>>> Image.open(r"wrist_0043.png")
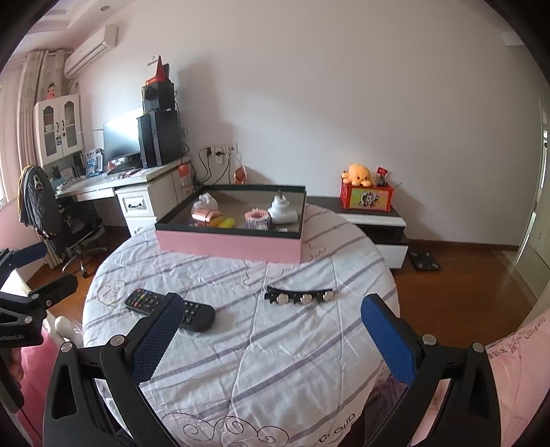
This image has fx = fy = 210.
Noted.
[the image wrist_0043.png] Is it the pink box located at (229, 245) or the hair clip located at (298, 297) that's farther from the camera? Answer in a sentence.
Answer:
The more distant is the pink box.
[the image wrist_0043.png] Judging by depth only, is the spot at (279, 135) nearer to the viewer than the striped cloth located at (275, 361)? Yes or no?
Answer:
No
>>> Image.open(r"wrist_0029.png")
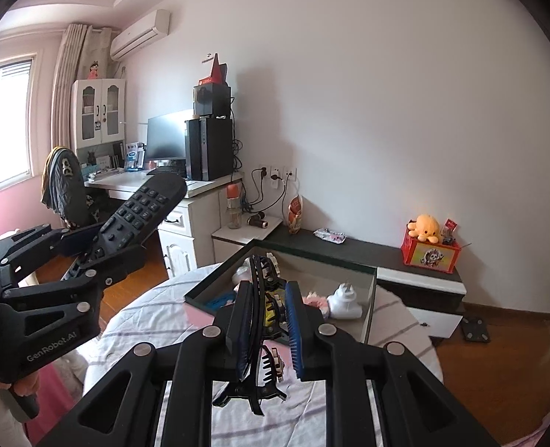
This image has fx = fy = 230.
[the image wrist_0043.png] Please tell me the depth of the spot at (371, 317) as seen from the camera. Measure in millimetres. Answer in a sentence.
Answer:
It's about 93 mm away.
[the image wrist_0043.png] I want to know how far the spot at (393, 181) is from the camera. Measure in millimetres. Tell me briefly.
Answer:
About 1331 mm.
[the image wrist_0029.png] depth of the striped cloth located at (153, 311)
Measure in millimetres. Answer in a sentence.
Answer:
The striped cloth located at (153, 311) sits about 347 mm away.
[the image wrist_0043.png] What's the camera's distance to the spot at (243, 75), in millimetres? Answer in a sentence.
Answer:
Its depth is about 1125 mm.
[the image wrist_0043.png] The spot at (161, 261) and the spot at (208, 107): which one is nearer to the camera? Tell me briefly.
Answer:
The spot at (161, 261), it seems.
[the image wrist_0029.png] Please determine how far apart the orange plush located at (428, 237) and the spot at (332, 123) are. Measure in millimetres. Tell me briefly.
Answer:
roughly 828 mm
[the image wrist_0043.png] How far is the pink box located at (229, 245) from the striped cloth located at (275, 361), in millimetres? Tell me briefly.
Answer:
Around 210 mm, point to point.
